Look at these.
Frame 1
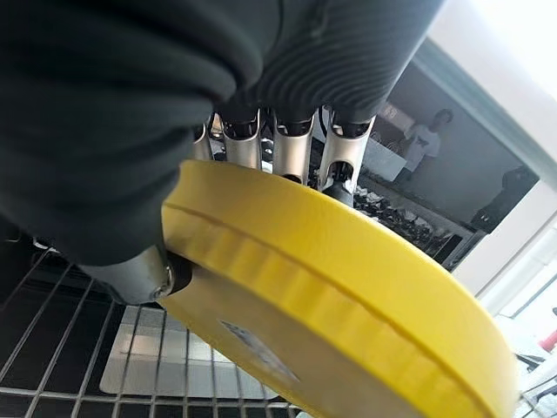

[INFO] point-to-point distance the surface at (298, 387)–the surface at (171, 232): 11 centimetres.
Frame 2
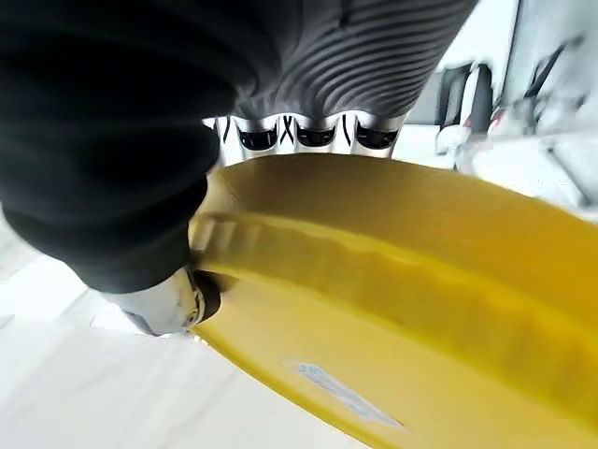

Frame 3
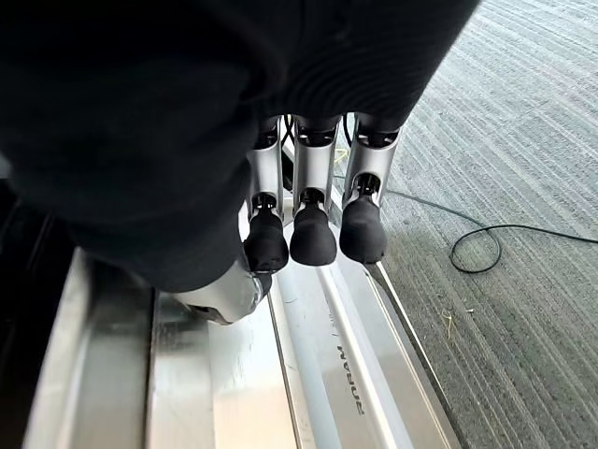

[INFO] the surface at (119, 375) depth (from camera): 11 centimetres.
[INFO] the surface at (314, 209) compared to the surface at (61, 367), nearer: The surface at (61, 367).
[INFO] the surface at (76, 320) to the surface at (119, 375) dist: 3 centimetres.
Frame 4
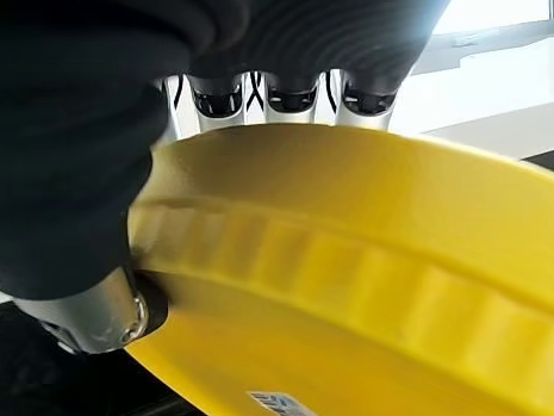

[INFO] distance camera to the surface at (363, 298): 7 centimetres.
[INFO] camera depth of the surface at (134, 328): 9 centimetres.
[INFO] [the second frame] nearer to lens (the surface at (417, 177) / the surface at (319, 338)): The surface at (417, 177).
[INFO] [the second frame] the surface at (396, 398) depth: 17 centimetres.
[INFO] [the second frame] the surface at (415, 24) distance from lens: 6 centimetres.
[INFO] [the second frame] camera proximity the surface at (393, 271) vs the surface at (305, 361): The surface at (393, 271).
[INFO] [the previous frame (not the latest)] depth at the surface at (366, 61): 7 centimetres.
